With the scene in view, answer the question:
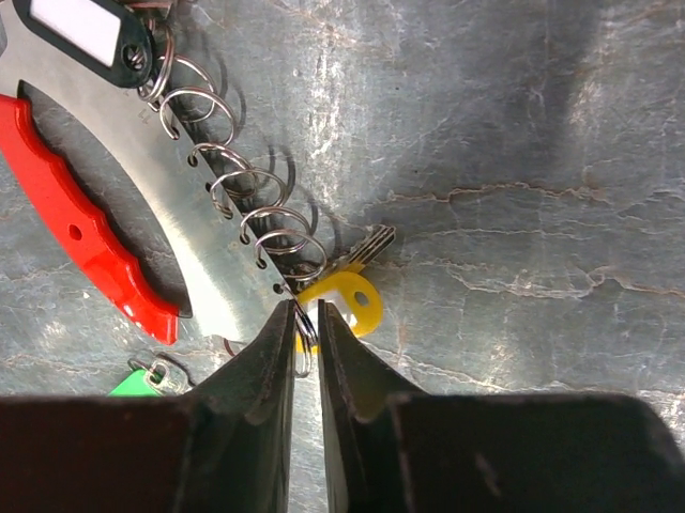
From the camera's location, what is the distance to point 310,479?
0.747ft

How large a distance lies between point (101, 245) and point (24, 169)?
0.040 m

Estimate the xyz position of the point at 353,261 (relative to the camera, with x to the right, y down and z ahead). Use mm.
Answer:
(3, 2, 149)

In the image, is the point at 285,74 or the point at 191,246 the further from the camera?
the point at 191,246

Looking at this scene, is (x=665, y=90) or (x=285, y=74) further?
(x=285, y=74)

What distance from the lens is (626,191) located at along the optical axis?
117 millimetres

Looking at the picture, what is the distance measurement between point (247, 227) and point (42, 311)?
153mm

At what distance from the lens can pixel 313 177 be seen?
0.465 feet

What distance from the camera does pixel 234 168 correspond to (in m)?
0.147

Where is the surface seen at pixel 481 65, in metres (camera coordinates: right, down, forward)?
(0.033, -0.046, 0.113)

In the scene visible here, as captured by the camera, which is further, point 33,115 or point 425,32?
point 33,115

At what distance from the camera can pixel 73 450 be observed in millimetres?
31

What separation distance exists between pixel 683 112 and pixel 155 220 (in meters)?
0.161

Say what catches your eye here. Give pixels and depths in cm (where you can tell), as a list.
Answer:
- yellow-headed key (348, 299): 14.3 cm
- keyring (171, 235)

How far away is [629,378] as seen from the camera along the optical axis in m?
0.143

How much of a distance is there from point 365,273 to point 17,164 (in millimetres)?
138

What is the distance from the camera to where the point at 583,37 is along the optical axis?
104 mm

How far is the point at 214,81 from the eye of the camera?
0.135m
